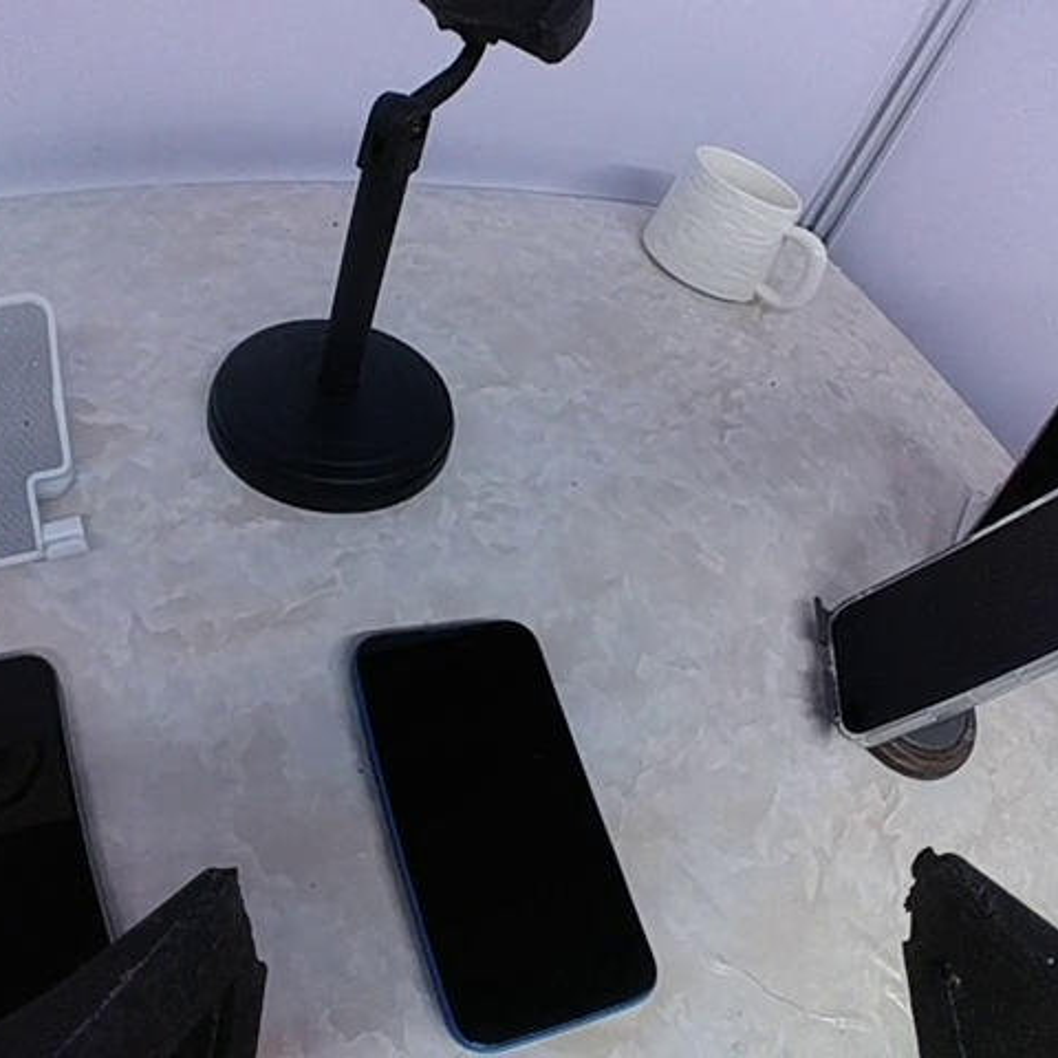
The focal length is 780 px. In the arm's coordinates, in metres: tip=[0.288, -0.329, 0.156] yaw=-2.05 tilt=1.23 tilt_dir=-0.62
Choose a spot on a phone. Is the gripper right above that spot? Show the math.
Phone: at (536, 948)
Going straight down, the gripper lands at: (398, 1022)
Gap right in the image: about 0.040 m
Gap up in the image: about 0.027 m
Image right, in the arm's axes = (cos(yaw), sin(yaw)) = (cos(-2.05), sin(-2.05)) = (-0.461, -0.887)
Image up, in the arm's axes = (-sin(yaw), cos(yaw)) = (0.887, -0.461)
Move = gap right * image right + gap up * image up = 0.040 * (-0.461, -0.887) + 0.027 * (0.887, -0.461) = (0.006, -0.048) m
Target = tip + move = (0.288, -0.329) + (0.006, -0.048) = (0.294, -0.377) m
Distance to move = sqrt(0.006^2 + (-0.048)^2) = 0.048 m
Lined up (within 0.02 m)? 0.048 >= 0.02, so no
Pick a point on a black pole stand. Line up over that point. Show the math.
Black pole stand: at (331, 417)
Going straight down, the gripper lands at: (398, 1022)
Gap right in the image: about -0.059 m
Gap up in the image: about 0.225 m
Image right, in the arm's axes = (cos(yaw), sin(yaw)) = (cos(-2.05), sin(-2.05)) = (-0.461, -0.887)
Image up, in the arm's axes = (-sin(yaw), cos(yaw)) = (0.887, -0.461)
Move = gap right * image right + gap up * image up = -0.059 * (-0.461, -0.887) + 0.225 * (0.887, -0.461) = (0.227, -0.051) m
Target = tip + move = (0.288, -0.329) + (0.227, -0.051) = (0.515, -0.380) m
Distance to move = sqrt(0.227^2 + (-0.051)^2) = 0.233 m
Lined up before the move (within 0.02 m)? 0.233 >= 0.02, so no
